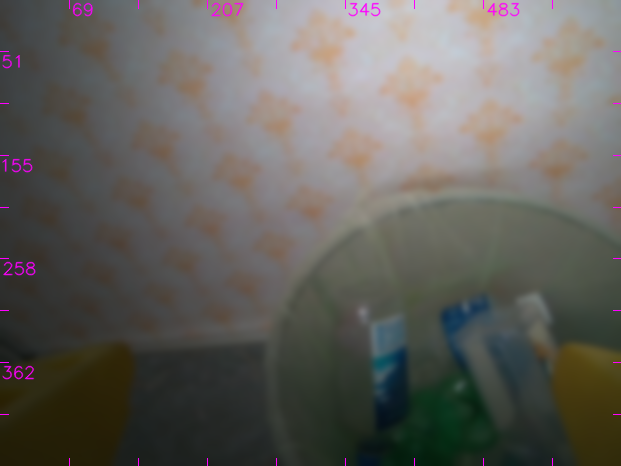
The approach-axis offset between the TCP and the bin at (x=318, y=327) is 20 centimetres.
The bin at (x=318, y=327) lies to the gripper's left.
